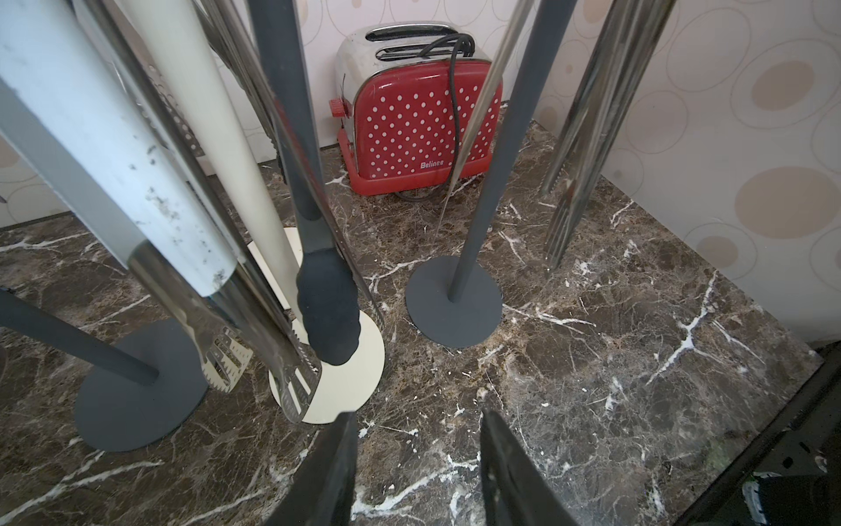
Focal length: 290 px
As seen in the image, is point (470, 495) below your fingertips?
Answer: Yes.
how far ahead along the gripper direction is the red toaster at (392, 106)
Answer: Around 40.2 centimetres forward.
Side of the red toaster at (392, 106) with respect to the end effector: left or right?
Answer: Going by the photo, left.
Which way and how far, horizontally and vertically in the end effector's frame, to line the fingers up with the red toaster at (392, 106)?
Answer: Move 3.4 centimetres left and 8.4 centimetres up.
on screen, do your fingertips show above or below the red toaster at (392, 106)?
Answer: In the 2D image, the fingertips are below the red toaster at (392, 106).
